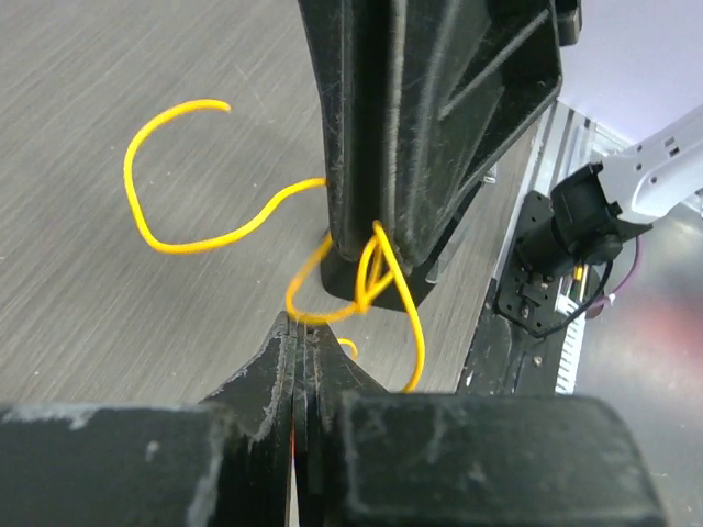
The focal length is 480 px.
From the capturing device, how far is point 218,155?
0.520 meters

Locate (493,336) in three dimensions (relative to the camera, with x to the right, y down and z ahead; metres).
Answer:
(0.157, 0.081, 0.543)

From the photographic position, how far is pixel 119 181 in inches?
18.29

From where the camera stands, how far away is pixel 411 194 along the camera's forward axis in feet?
0.384

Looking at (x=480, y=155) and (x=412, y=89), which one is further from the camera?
(x=480, y=155)

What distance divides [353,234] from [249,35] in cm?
57.7

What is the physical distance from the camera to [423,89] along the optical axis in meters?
0.106

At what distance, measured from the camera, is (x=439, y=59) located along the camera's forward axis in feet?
0.342

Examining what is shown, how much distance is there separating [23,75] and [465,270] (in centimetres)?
53.5

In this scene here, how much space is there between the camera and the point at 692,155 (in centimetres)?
40.8

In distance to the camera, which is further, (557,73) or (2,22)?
(2,22)

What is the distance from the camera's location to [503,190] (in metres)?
0.651

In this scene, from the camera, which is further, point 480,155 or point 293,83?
point 293,83

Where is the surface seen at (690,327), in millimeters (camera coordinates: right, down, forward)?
(442, 84, 656)

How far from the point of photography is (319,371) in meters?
0.094

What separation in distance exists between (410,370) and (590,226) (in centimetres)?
22.6

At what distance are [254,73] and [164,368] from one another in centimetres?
38.2
